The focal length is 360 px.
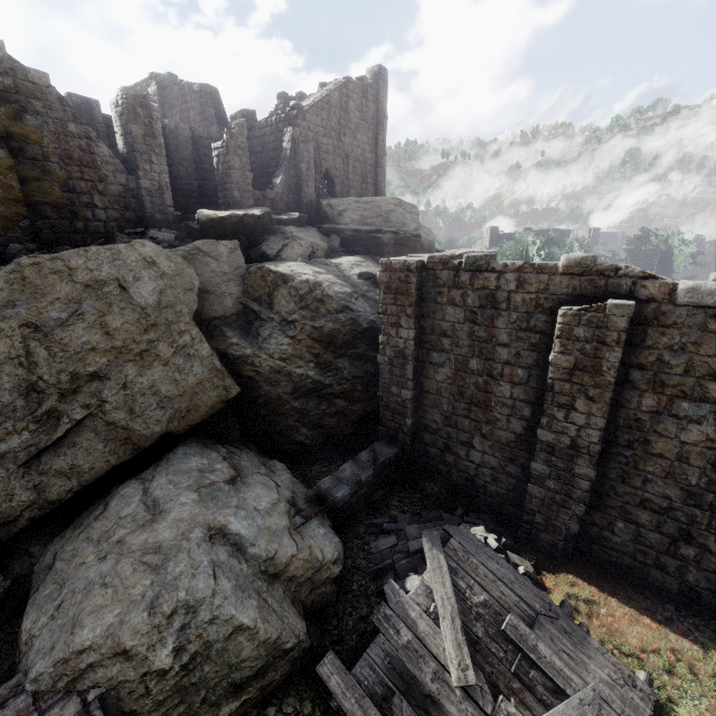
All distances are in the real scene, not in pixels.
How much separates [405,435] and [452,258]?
228 inches

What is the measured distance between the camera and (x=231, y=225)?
15078mm

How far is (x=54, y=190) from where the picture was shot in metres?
12.8

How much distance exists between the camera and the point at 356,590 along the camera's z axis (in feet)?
27.1

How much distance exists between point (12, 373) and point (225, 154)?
46.7 feet

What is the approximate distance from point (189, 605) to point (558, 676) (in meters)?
6.45

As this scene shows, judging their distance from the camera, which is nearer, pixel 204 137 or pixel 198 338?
pixel 198 338

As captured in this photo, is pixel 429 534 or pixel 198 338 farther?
pixel 198 338

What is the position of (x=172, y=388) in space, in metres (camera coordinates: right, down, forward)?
(-5.56, 0.92, 10.76)

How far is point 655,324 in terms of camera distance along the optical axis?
7375 millimetres

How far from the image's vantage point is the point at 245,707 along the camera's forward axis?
19.5 ft

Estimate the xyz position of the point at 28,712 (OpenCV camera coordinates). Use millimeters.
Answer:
(-4720, 5073, 5129)

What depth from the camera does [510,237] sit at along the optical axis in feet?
170

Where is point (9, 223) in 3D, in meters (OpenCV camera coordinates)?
(-11.50, -4.45, 11.81)

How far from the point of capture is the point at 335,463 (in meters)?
13.4

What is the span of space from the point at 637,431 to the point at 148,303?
530 inches

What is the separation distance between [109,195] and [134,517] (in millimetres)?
12851

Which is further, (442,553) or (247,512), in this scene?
(247,512)

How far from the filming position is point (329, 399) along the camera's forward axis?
43.2 ft

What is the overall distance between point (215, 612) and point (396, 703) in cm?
332

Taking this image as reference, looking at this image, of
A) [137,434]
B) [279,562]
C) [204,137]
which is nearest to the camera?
[279,562]

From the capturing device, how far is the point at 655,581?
28.0 ft

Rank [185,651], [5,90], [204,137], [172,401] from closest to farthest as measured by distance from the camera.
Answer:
[185,651], [172,401], [5,90], [204,137]
